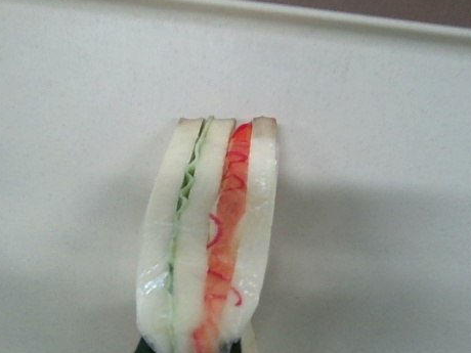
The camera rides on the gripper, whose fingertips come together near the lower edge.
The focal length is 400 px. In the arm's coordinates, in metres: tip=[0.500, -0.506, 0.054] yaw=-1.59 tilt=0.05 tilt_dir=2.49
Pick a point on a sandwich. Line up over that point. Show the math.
Sandwich: at (210, 259)
Going straight down, the gripper lands at: (195, 340)
Offset right in the picture: about 0.008 m
Offset up in the picture: about 0.041 m
Picture right, in the arm's axes = (cos(yaw), sin(yaw)) = (cos(-1.59), sin(-1.59)) = (-0.019, -1.000)
Picture up, in the arm's axes = (-sin(yaw), cos(yaw)) = (1.000, -0.019)
Move = offset right * picture right + offset up * picture up = 0.008 * (-0.019, -1.000) + 0.041 * (1.000, -0.019) = (0.041, -0.009) m
Goal = tip + move = (0.500, -0.506) + (0.041, -0.009) = (0.541, -0.515) m
Distance to move = sqrt(0.041^2 + (-0.009)^2) = 0.042 m
Lined up already (within 0.02 m)? 0.042 >= 0.02, so no
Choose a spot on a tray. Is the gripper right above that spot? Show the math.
Tray: at (17, 166)
Going straight down, the gripper lands at: (195, 340)
Offset right in the picture: about -0.092 m
Offset up in the picture: about 0.068 m
Picture right, in the arm's axes = (cos(yaw), sin(yaw)) = (cos(-1.59), sin(-1.59)) = (-0.019, -1.000)
Picture up, in the arm's axes = (-sin(yaw), cos(yaw)) = (1.000, -0.019)
Move = offset right * picture right + offset up * picture up = -0.092 * (-0.019, -1.000) + 0.068 * (1.000, -0.019) = (0.070, 0.091) m
Goal = tip + move = (0.500, -0.506) + (0.070, 0.091) = (0.570, -0.415) m
Distance to move = sqrt(0.070^2 + 0.091^2) = 0.115 m
Lined up (within 0.02 m)? 0.115 >= 0.02, so no
